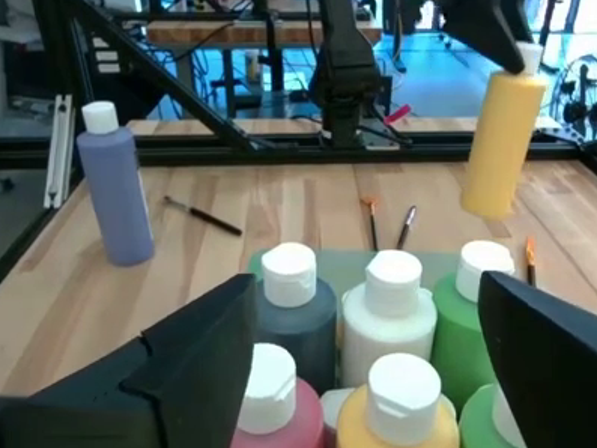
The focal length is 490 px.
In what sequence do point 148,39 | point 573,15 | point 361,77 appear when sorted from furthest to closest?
point 573,15, point 148,39, point 361,77

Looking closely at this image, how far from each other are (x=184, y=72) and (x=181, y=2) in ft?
1.201

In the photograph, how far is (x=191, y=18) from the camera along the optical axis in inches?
64.67

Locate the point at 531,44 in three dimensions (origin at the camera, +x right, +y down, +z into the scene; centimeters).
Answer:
(20.3, -15.7, 40.8)

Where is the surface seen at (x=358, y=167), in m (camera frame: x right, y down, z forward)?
(0.088, -0.082, 0.705)

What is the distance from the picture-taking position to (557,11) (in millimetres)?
4380

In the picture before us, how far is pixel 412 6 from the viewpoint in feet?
1.224

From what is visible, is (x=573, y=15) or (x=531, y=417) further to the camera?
(x=573, y=15)

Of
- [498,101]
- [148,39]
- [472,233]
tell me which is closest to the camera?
[498,101]

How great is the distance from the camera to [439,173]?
0.681 m

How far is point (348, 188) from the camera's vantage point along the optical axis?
25.67 inches

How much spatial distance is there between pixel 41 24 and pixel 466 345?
0.622m

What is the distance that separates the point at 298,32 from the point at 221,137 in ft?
3.342

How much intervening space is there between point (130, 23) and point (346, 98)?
126.8 cm

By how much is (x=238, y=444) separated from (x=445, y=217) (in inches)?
17.81

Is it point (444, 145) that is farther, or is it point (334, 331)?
point (444, 145)

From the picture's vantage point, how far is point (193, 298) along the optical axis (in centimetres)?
47.4

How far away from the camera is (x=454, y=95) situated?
11.219 ft

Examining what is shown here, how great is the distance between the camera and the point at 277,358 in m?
0.192

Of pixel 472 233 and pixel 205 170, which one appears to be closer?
pixel 472 233

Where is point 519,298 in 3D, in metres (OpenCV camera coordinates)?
(0.041, 0.014, 0.088)

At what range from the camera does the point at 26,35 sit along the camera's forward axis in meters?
1.794

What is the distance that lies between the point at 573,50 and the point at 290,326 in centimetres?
508.6
